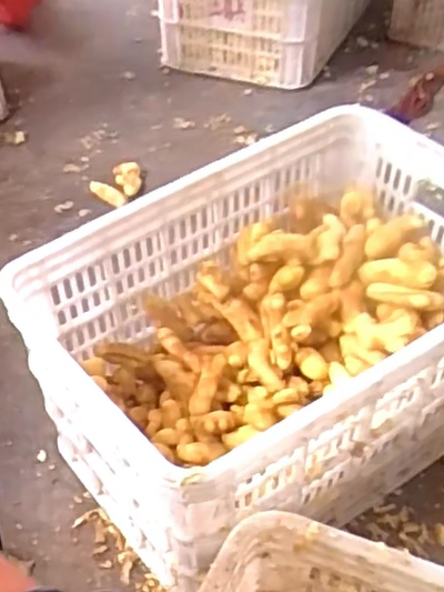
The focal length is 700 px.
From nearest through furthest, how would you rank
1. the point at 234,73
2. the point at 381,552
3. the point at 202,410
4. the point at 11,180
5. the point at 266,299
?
the point at 381,552 → the point at 202,410 → the point at 266,299 → the point at 11,180 → the point at 234,73

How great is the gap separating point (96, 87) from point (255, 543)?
1319 millimetres

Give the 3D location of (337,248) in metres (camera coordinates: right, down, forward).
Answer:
(0.142, -0.050, 0.912)

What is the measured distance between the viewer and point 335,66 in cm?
166.2

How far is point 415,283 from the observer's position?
33.44 inches

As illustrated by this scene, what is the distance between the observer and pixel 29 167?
4.654ft

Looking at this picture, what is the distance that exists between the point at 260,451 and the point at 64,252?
0.341 meters

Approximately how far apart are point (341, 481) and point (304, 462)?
12.3 centimetres

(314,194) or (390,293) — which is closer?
(390,293)

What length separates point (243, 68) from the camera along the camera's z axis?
63.00 inches

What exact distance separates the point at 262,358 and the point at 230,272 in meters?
0.181

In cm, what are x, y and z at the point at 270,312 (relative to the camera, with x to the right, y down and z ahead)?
(5.8, 2.6, 87.8)

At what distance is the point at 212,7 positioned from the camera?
1587mm

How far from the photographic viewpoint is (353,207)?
96.1 cm

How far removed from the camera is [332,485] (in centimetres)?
73.2

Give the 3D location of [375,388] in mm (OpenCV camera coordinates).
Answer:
(137, 85, 629)

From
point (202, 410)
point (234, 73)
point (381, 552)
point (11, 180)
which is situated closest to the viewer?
point (381, 552)

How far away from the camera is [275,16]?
1.554 meters

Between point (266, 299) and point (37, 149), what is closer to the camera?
point (266, 299)

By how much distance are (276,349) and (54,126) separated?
88.1 cm

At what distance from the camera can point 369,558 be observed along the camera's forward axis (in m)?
0.490

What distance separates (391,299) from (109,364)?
0.353 m

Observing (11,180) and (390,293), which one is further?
(11,180)
